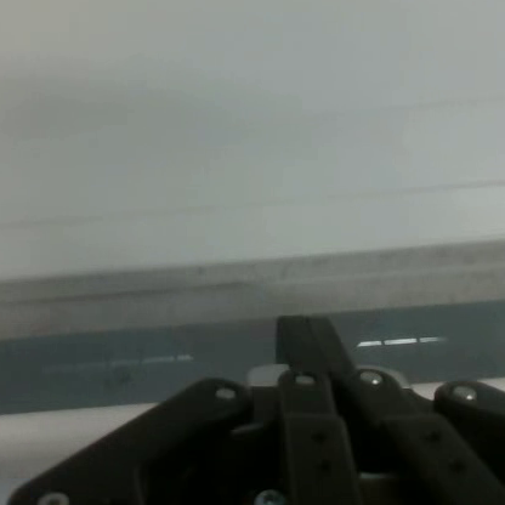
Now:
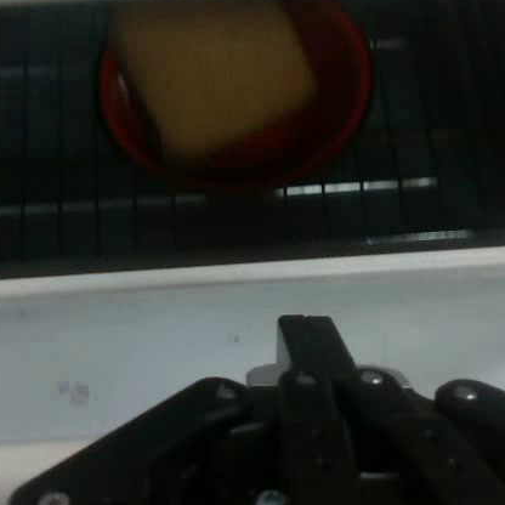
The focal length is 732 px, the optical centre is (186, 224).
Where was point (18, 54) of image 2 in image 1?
hidden
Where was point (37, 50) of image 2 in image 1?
hidden
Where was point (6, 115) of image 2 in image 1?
hidden
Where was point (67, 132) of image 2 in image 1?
hidden
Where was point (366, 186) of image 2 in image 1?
[387, 342]
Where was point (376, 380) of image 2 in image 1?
on the gripper
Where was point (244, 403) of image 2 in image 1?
on the gripper
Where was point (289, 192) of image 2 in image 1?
hidden
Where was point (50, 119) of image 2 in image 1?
hidden
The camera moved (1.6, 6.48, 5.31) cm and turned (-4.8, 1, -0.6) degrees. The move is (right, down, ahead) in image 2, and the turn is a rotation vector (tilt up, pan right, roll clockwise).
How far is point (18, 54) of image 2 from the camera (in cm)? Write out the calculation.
Match in image 1: hidden, so can't triangulate
Estimated depth ≈ 52.1 cm
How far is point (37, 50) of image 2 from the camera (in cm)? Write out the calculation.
Match in image 1: hidden, so can't triangulate
Estimated depth ≈ 52.1 cm
